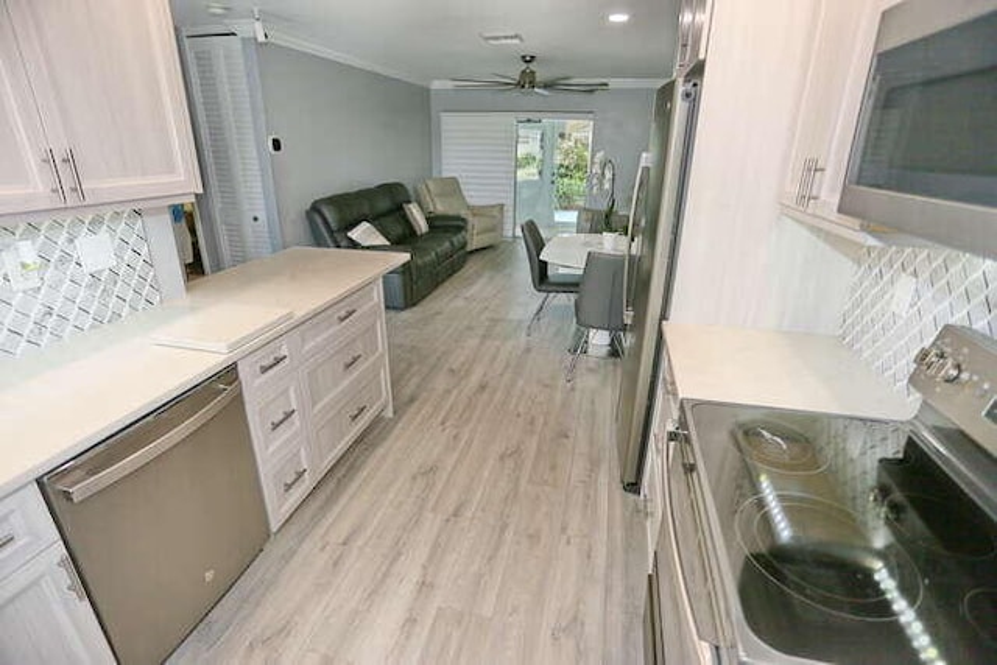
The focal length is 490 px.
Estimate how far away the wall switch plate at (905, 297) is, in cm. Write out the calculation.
Endpoints: (909, 274), (896, 315)
Physical size ≈ 12.1 cm
Apparent size = √((909 - 896)² + (315 - 274)²) = 43 px
Distance = focal length · physical size / apparent size = 490 · 12.1 / 43 = 137.9 cm
